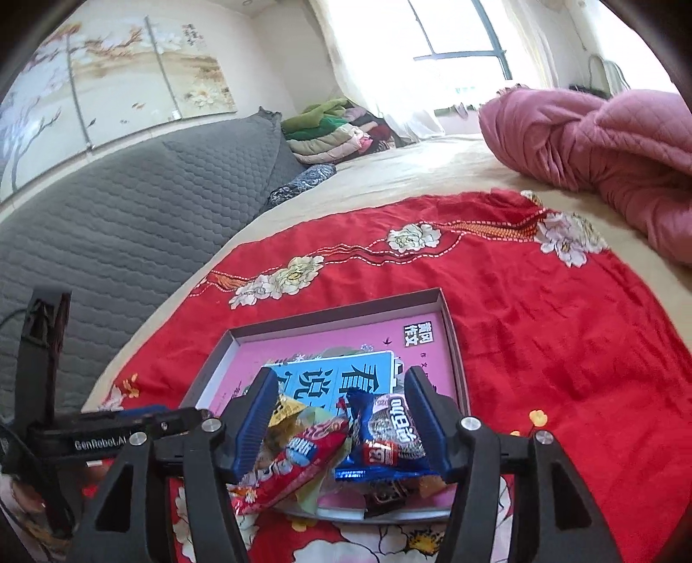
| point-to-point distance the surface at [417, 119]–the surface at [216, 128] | 1.849 m |
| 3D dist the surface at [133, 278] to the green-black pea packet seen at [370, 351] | no green-black pea packet visible |
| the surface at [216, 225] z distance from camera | 0.966 m |
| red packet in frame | yes |
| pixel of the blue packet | [385, 433] |
